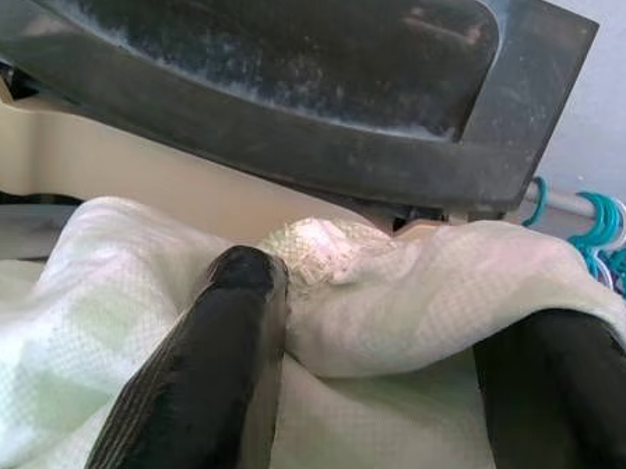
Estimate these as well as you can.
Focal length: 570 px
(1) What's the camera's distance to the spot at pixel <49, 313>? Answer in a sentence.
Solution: From the lens, the spot at pixel <49, 313> is about 8.7 cm away.
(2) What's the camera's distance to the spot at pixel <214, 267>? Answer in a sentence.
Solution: From the lens, the spot at pixel <214, 267> is about 8.5 cm away.
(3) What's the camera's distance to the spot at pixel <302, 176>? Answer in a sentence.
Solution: From the lens, the spot at pixel <302, 176> is about 40.2 cm away.
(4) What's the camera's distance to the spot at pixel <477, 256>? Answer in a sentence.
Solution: From the lens, the spot at pixel <477, 256> is about 7.6 cm away.
